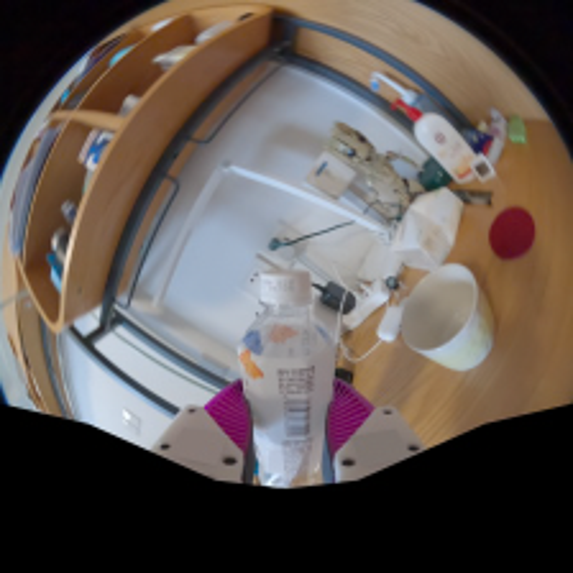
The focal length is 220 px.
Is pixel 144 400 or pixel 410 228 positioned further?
pixel 144 400

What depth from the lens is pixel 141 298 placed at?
1.644ft

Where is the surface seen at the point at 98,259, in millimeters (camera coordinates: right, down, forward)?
(-350, -47, 296)

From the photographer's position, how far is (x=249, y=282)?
0.50 meters

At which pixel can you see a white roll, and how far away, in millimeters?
(428, 228), 276 millimeters

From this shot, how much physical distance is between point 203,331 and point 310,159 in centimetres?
48.9

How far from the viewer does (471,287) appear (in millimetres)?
158

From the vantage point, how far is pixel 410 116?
236 millimetres

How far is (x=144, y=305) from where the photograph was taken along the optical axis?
1.661ft

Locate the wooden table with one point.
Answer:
[461, 410]

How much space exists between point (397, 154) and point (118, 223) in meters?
0.53

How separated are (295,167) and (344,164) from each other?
0.366ft

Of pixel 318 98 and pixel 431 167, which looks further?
pixel 318 98

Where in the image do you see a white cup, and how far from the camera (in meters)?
(443, 313), 0.210 meters

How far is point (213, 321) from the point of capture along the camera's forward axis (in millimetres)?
525

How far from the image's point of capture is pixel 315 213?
478mm

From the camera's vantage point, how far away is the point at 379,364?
31.0 centimetres

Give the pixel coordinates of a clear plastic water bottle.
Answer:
[285,359]

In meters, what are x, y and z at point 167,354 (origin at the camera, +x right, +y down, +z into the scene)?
(-0.309, 0.177, 0.494)

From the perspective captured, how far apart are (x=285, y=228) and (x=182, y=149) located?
28.2 centimetres
